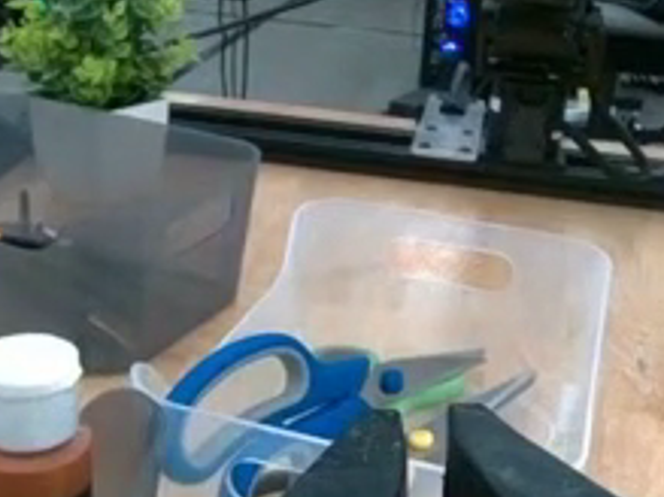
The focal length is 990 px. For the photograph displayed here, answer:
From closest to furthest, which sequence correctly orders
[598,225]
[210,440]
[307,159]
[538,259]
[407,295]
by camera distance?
[210,440] → [538,259] → [407,295] → [598,225] → [307,159]

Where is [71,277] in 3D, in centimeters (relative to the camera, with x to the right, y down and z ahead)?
(-11.5, 1.3, 43.4)

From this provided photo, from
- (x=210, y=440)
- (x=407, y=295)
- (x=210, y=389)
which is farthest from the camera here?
(x=407, y=295)

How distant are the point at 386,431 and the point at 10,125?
520 mm

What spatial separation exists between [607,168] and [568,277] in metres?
0.343

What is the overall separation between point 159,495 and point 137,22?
0.384 meters

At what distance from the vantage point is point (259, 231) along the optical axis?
63.1cm

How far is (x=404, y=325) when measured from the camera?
18.52 inches

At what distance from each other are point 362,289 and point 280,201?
22.0 cm

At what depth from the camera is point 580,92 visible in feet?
2.510

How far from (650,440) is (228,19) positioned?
107.3 centimetres

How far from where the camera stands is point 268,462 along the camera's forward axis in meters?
0.282

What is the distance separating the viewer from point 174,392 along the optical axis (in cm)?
30.3

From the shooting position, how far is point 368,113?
872 mm

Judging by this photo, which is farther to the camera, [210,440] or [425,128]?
[425,128]

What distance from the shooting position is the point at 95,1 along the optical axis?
2.010ft

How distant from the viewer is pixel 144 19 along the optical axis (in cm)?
61.0

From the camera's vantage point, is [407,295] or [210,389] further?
[407,295]

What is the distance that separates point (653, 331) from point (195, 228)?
0.835 feet

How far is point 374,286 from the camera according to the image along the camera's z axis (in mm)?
471

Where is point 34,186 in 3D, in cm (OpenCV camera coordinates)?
(-17.5, -3.6, 57.8)

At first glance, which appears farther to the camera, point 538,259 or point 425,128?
point 425,128

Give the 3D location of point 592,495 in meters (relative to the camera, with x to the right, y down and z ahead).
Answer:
(0.021, 0.020, 0.081)
